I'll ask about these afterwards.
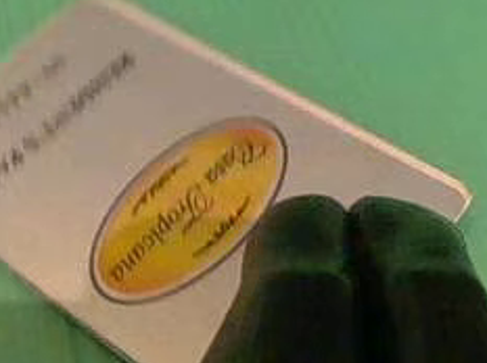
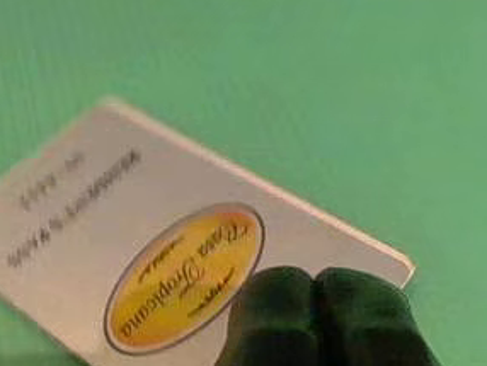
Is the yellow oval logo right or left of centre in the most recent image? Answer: left
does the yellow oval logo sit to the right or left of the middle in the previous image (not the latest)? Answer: left
